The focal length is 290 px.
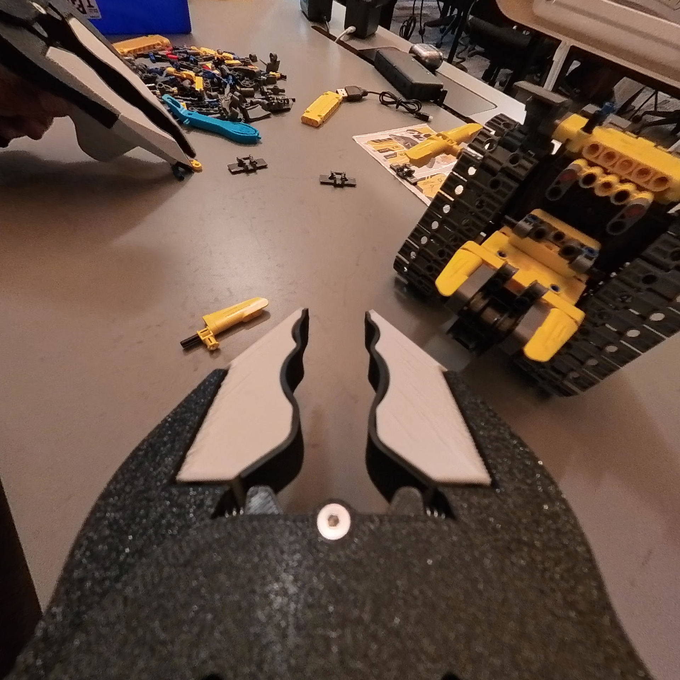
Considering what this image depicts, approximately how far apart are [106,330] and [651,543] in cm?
34.7

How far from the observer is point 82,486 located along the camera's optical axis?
0.454 ft

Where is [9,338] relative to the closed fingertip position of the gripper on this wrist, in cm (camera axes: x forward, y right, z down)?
(1.6, -19.6, 1.3)

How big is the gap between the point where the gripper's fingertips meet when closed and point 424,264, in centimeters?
8.9

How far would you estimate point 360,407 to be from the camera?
17.9 centimetres

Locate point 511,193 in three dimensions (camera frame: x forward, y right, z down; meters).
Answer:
(0.161, 0.097, -0.082)

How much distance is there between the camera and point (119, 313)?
0.615 ft

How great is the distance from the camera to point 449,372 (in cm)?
9.4

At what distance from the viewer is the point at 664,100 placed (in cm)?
297.0

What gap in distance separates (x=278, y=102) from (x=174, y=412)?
1.345ft

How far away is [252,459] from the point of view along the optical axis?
0.066 meters

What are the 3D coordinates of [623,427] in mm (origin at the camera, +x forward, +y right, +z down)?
(198, 197, 61)

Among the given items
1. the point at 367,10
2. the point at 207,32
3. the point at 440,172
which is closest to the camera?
the point at 440,172

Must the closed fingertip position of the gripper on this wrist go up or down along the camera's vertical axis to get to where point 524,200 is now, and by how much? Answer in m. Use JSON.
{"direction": "up", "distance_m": 0.069}

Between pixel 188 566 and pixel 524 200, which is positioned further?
pixel 524 200

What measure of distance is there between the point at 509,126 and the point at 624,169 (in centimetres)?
6.3

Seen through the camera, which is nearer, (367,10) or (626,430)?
(626,430)

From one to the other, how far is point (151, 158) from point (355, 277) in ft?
0.765

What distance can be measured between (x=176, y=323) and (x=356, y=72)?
0.517 m

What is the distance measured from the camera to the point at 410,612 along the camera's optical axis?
0.137ft

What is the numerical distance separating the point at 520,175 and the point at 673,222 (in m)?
0.072

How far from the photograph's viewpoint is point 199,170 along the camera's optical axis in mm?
275

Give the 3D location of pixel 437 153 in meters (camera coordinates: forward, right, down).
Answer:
(0.184, 0.063, -0.120)

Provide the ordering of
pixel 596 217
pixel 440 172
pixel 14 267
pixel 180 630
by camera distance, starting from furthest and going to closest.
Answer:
pixel 440 172 → pixel 14 267 → pixel 596 217 → pixel 180 630

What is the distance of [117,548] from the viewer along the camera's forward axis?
0.170 feet

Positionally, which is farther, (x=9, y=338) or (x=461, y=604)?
(x=9, y=338)

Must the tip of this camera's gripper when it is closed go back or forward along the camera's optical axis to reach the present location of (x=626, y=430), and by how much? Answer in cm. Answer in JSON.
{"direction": "forward", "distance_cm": 4.5}
